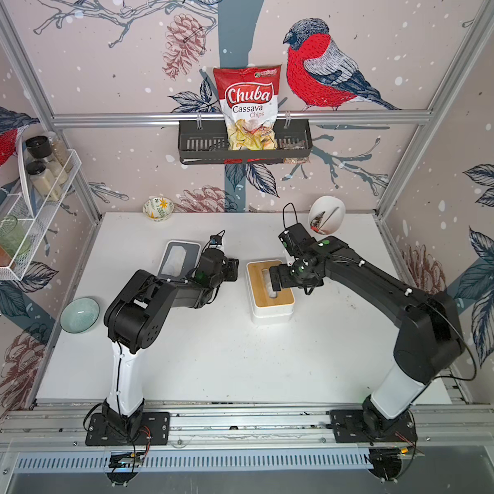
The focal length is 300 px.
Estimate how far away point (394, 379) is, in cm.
56.8
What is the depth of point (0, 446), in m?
0.740
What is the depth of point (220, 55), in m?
0.842
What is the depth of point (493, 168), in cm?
74.9
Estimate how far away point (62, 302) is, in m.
1.026
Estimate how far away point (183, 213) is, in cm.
125.8
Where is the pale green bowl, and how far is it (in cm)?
(78, 315), 92.2 cm
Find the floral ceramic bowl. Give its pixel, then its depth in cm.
(157, 208), 122.3 cm
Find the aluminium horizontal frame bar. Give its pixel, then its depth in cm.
(353, 118), 96.1 cm
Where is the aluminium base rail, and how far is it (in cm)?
(25, 427), 76.0 cm
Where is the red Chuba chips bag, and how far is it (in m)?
(249, 96), 0.812 m
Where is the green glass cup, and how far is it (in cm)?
(5, 231), 71.3 cm
